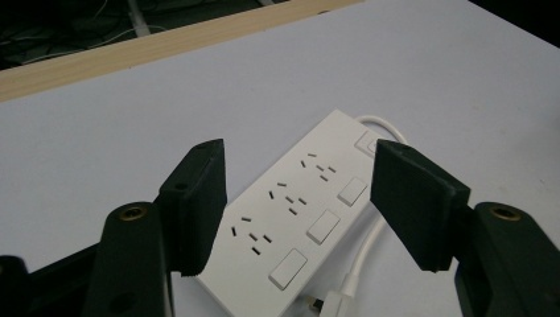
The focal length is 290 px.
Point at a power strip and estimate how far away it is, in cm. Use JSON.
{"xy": [297, 204], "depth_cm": 24.1}
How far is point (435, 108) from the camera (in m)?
0.36
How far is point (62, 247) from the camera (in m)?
0.23
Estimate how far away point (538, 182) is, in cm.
29.9
